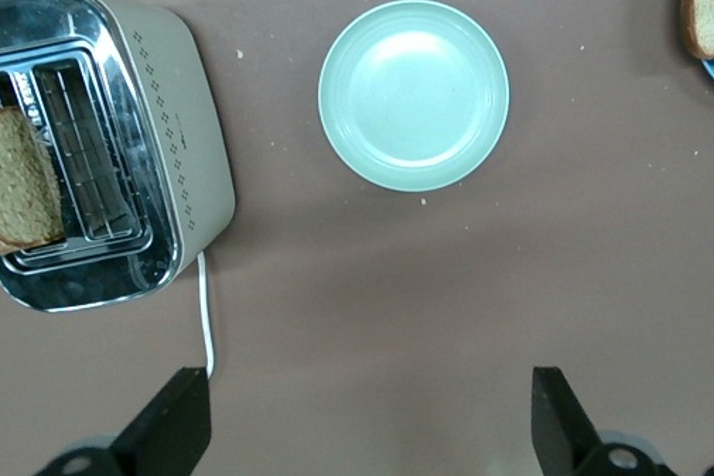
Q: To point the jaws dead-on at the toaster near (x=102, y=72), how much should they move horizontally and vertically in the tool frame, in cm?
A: Left 21.5 cm and up 11.4 cm
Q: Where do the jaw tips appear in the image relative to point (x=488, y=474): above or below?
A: Above
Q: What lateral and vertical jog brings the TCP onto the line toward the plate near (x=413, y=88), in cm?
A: Right 1.6 cm and up 11.3 cm
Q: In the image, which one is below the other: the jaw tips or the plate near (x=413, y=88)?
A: The jaw tips
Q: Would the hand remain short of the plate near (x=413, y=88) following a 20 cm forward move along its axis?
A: Yes
